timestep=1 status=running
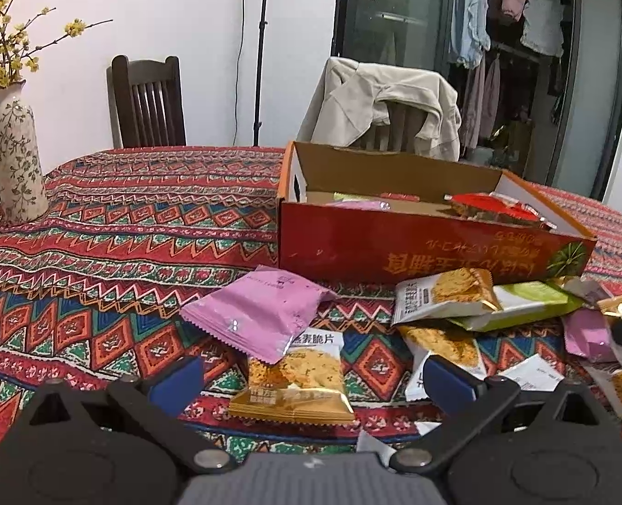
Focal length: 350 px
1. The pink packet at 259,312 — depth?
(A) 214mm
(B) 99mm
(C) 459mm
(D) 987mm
(A)
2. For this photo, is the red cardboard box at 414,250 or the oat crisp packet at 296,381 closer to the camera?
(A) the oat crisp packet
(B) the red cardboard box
(A)
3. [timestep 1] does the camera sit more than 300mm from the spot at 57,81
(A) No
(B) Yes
(B)
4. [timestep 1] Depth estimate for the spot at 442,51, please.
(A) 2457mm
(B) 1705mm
(B)
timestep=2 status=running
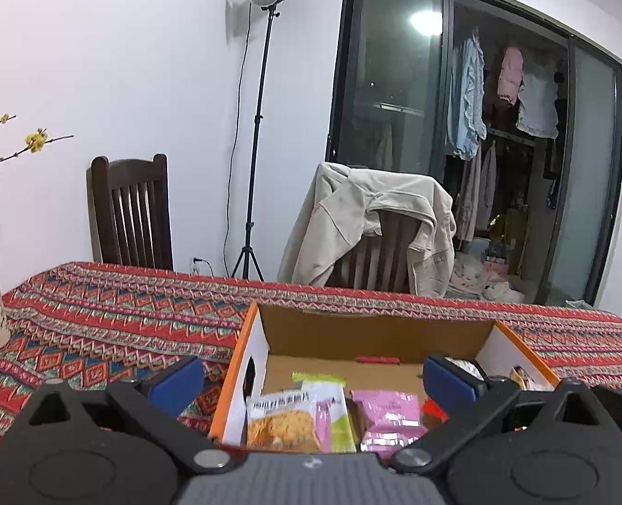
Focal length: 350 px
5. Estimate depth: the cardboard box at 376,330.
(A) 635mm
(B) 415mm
(B)
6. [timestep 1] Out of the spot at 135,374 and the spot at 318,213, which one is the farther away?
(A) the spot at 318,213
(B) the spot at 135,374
(A)
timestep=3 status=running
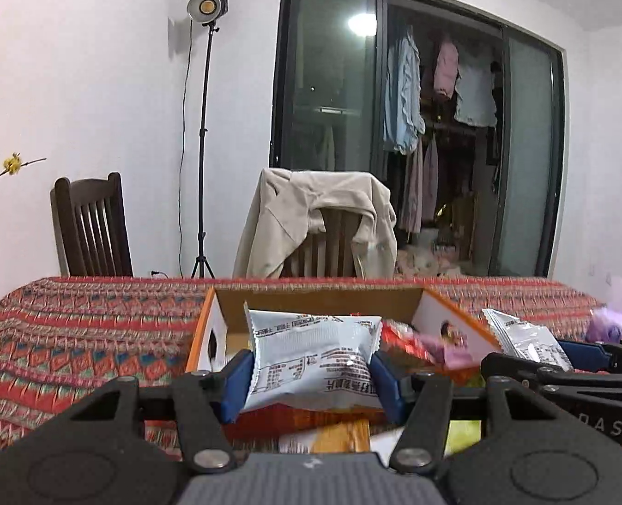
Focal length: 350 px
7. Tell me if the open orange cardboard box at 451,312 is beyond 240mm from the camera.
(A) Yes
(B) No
(A)
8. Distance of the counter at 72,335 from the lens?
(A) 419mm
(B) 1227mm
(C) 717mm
(A)
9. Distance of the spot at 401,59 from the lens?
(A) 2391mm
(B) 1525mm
(A)
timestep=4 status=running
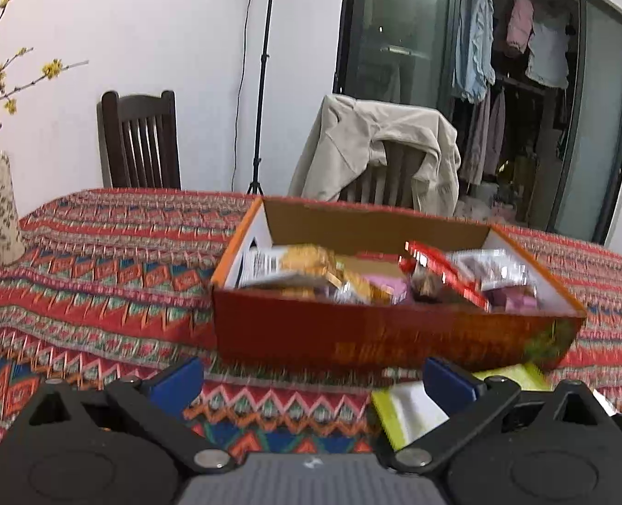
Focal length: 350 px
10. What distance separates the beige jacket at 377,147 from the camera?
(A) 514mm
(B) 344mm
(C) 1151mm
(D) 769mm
(C)
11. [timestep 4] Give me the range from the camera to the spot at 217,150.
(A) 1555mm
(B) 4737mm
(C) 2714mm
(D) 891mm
(A)
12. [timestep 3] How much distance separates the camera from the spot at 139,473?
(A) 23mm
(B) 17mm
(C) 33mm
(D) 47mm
(D)
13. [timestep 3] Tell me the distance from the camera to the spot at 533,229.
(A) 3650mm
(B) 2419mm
(B)
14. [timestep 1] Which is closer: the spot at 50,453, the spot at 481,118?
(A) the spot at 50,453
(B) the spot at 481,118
(A)
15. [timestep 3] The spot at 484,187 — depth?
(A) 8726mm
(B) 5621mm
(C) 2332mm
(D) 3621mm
(D)
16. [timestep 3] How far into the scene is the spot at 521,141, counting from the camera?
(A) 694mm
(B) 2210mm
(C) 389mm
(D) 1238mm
(B)
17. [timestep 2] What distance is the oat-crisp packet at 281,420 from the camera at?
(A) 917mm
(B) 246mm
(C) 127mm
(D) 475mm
(B)
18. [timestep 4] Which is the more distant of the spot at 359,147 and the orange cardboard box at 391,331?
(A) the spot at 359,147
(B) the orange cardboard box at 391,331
(A)
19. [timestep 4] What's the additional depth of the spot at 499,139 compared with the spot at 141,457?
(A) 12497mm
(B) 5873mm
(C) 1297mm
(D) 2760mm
(D)
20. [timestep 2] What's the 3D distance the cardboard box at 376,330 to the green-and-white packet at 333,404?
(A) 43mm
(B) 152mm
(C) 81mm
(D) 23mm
(B)
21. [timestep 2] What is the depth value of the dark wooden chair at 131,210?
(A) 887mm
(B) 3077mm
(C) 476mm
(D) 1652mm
(A)
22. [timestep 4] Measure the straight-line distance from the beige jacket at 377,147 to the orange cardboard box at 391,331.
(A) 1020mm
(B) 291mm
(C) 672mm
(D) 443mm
(A)
